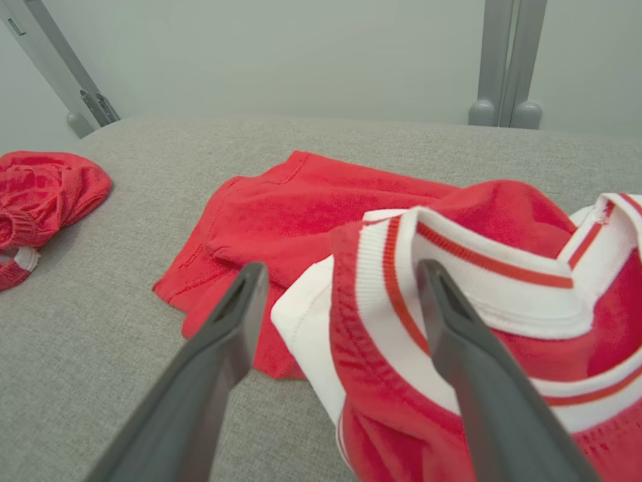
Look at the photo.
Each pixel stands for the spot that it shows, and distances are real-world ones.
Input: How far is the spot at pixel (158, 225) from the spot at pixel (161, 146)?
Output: 15.4 centimeters
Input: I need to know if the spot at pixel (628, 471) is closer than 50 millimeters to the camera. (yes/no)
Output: no
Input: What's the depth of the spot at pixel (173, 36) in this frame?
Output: 75.0 centimeters
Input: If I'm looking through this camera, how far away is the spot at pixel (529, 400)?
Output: 6.5 centimeters
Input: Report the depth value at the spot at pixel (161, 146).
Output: 42.7 centimeters
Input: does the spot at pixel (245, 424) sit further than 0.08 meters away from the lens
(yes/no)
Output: yes
